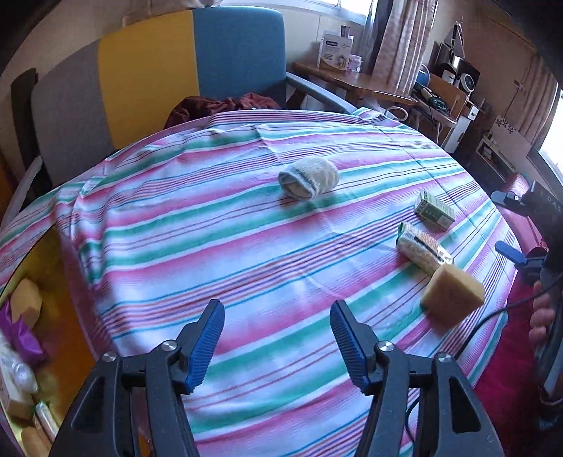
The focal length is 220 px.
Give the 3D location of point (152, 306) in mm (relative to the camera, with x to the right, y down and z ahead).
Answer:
(-119, 59, 178)

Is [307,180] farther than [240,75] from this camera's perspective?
No

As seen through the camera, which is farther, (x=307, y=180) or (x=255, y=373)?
(x=307, y=180)

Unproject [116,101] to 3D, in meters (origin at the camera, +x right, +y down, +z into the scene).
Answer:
(-0.582, -0.525, 0.491)

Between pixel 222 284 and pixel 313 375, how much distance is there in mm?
120

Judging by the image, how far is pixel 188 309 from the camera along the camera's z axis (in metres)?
0.184

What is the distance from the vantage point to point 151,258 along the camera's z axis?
20.8 centimetres

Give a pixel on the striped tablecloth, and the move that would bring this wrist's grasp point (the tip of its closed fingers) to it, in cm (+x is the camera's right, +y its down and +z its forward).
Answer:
[218,246], offset (-6.2, -3.4, 9.6)

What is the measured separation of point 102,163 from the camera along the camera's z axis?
0.335m

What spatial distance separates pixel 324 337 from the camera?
18.2cm

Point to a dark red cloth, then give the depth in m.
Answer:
[225,105], 0.479 m

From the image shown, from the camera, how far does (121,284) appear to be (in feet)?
0.579

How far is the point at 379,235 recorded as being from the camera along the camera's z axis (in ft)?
0.848

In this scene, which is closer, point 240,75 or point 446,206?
point 446,206

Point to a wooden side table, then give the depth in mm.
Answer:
(352, 79), 746 mm

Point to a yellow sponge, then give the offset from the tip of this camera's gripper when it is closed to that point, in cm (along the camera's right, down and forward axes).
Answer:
[453,299], offset (18.8, 2.2, 3.7)

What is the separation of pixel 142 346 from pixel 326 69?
1246 millimetres

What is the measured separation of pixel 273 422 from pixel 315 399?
4.1cm

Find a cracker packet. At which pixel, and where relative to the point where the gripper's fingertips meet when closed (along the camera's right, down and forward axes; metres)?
[422,248], offset (0.174, -0.032, 0.085)

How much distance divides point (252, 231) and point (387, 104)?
1083 millimetres

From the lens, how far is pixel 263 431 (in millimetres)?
128

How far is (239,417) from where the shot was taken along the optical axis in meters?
0.133

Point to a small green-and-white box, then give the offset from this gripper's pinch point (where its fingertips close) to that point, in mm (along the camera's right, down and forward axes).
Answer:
(434, 210), offset (245, -90, 138)
